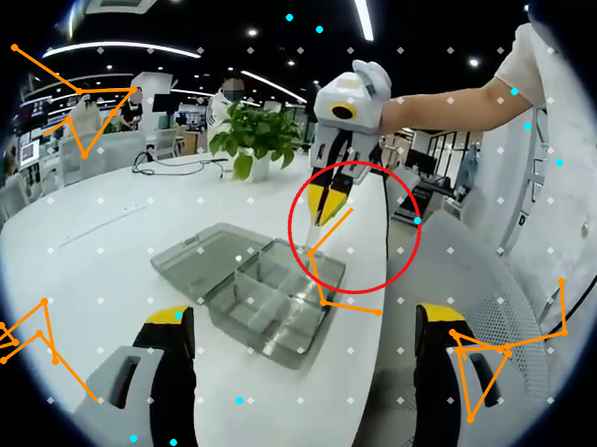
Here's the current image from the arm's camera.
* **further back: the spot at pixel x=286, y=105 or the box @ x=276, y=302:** The spot at pixel x=286, y=105.
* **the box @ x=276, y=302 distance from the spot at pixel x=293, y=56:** 4.61 m.
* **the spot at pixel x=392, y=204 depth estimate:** 1.16 m.
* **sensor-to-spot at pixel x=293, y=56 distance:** 3.06 m.
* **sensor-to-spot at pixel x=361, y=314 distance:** 0.24 m.
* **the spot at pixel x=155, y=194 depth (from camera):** 0.46 m.
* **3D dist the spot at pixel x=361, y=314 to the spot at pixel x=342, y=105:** 0.26 m.
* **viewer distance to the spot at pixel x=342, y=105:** 0.17 m.
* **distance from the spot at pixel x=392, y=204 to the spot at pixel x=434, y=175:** 2.68 m.
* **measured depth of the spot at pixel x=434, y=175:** 2.95 m.
